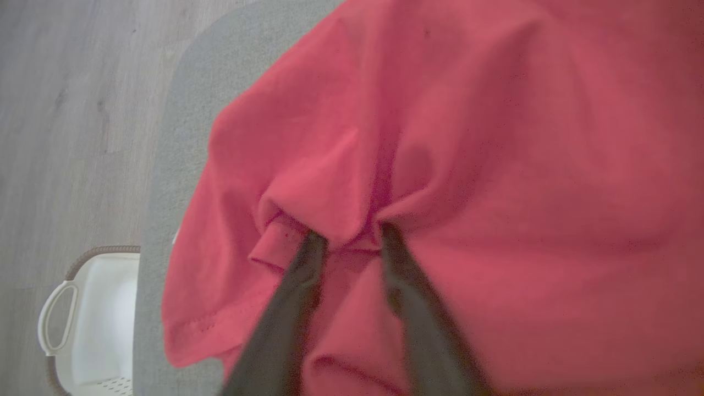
Prompt: Given 9 inches, is the white basket at (82, 324) nearer the camera than that? Answer in JSON.
Response: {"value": false}

Prompt: Where along the depth axis is the point at (205, 111), counting from the camera? (Unit: inches) Answer in JSON.
Response: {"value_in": 7.7}

Prompt: I need to know: is the point at (157, 348) over 8.9 inches from the camera? Answer in JSON.
Response: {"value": false}

Prompt: Checking: how far is the wooden floor at (66, 110) from my camera right now? (Unit: inches) Answer in JSON.
Response: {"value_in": 29.4}

Prompt: quick q: the point at (65, 118) farther from cam than the point at (124, 321)? Answer in JSON.
Response: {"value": true}

Prompt: how far away is the point at (272, 26) from the camera in this shot
(Unit: inches) Answer in JSON.
Response: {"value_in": 7.9}

